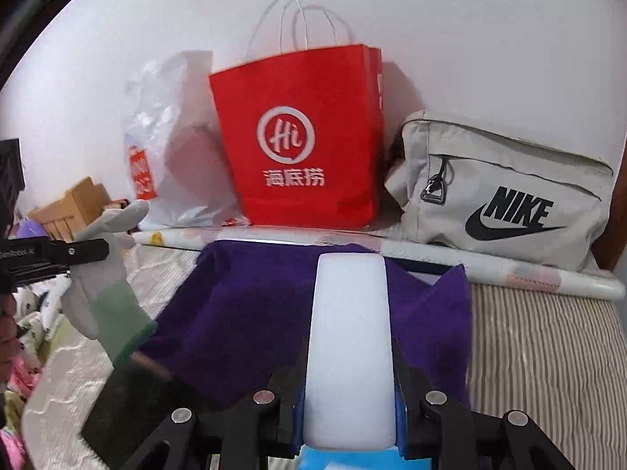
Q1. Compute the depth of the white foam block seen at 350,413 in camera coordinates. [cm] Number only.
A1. 8.0

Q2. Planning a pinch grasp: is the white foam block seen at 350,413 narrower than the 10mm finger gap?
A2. no

